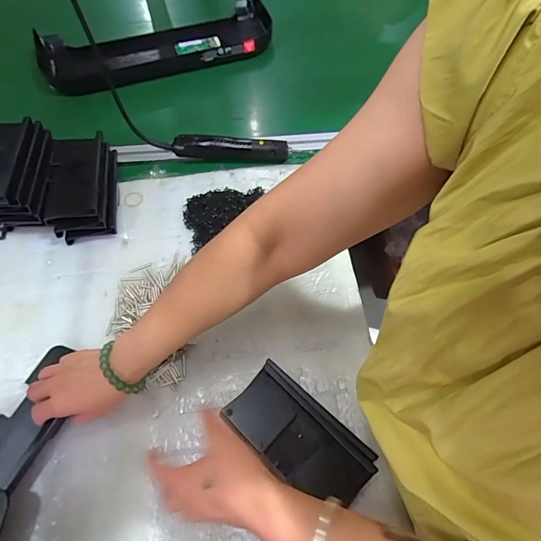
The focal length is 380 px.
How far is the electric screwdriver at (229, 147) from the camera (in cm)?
66.8
